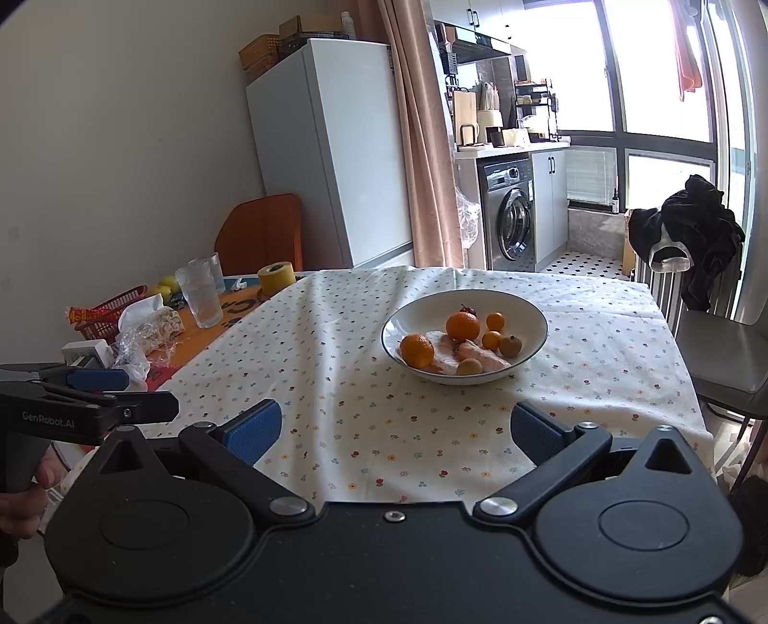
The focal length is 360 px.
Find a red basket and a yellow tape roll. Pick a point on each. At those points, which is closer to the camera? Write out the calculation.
Red basket: pixel (102, 326), depth ≈ 61.5 cm
Yellow tape roll: pixel (278, 276), depth ≈ 72.2 cm
Depths: 61.5 < 72.2
Closer to the camera: red basket
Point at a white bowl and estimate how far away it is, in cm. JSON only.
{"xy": [425, 315], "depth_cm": 49.6}
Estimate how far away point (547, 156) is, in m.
2.127
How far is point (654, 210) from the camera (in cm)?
101.4
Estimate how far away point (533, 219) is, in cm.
210.2
